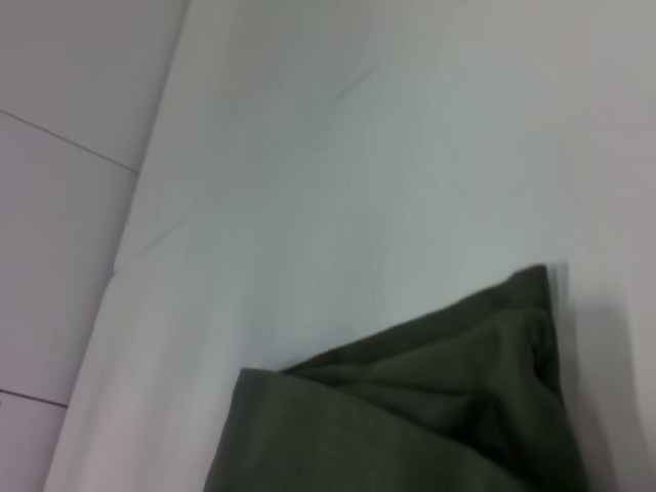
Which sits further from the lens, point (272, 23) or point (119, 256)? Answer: point (119, 256)
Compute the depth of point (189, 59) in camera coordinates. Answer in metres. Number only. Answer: 1.030
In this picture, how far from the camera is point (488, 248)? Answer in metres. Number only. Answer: 0.315
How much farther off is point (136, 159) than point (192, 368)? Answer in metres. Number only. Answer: 0.485
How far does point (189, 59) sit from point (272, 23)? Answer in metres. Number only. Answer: 0.331
